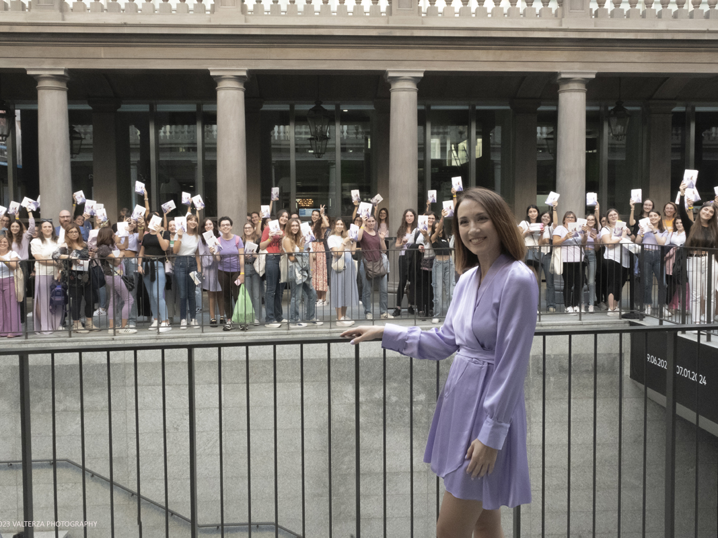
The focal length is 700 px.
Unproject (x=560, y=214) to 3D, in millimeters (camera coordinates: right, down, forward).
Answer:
(4707, -1284, 16257)

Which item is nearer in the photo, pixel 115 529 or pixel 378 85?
pixel 115 529

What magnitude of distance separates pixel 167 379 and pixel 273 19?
28.2ft

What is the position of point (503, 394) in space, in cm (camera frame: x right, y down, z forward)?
(60, 53, 292)

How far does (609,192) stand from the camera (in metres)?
21.2

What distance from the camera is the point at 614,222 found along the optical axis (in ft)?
42.4

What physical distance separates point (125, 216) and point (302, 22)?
19.0 ft

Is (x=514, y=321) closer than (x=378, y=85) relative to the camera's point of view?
Yes

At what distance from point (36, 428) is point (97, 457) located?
1073 mm

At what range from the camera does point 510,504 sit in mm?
3117

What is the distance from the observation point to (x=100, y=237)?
12.0m

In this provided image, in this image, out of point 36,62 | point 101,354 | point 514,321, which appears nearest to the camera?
point 514,321

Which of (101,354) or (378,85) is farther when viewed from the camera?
(378,85)

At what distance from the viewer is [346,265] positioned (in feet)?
38.0

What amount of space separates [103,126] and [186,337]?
1142 centimetres

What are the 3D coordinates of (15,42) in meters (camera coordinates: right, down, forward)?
(-7.44, -4.91, 15.18)

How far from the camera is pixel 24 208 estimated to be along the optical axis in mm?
19803

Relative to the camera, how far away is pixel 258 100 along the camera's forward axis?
65.5 feet

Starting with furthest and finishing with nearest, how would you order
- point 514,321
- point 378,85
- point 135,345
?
point 378,85 > point 135,345 > point 514,321

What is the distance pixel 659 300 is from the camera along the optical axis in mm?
11348

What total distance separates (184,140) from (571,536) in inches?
583

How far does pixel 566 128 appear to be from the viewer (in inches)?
631

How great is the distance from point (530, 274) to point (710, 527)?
11.4m
